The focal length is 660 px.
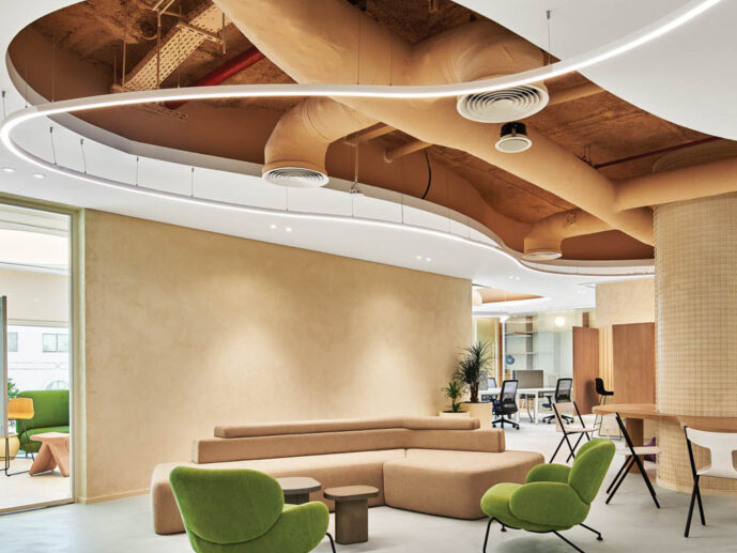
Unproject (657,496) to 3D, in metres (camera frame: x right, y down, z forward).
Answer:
(3.04, 2.32, 6.72)

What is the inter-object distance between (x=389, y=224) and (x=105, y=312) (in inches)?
131

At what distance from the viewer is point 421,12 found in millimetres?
4813

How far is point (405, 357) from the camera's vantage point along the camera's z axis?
38.1ft

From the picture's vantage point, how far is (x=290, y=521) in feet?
12.9

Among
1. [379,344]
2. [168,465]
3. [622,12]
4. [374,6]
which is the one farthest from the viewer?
[379,344]

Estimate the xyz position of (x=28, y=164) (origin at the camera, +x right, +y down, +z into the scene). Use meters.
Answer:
(-2.93, -0.96, 5.92)

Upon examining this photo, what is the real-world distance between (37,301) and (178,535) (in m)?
3.15

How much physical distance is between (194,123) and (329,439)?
135 inches

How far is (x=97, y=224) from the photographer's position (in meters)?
7.54

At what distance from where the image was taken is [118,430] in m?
7.50

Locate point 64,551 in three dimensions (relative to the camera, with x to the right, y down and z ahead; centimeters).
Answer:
(-239, 217, 525)

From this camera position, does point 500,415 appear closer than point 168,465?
No

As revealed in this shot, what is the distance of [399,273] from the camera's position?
1159cm

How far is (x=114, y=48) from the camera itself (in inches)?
218

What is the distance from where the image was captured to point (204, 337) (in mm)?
8467

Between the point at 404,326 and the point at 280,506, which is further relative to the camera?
the point at 404,326

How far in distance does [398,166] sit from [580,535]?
451 centimetres

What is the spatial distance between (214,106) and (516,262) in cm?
575

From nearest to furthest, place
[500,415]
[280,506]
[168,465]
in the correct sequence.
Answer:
[280,506], [168,465], [500,415]

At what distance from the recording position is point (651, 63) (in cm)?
362

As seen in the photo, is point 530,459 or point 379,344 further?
point 379,344

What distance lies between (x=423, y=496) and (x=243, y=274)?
13.7 ft
